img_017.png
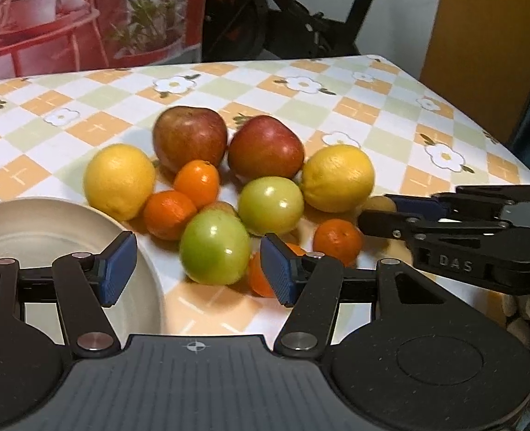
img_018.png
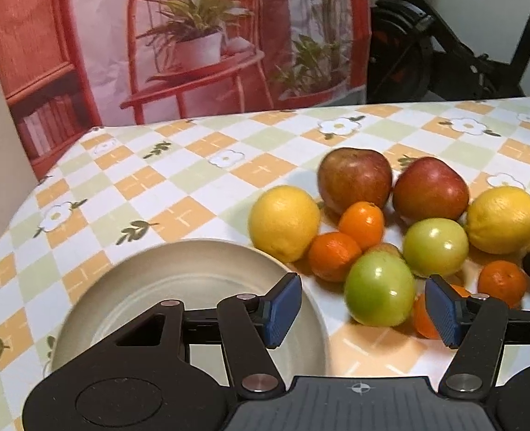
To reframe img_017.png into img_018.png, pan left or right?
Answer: left
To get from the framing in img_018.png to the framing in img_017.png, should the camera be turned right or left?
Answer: right
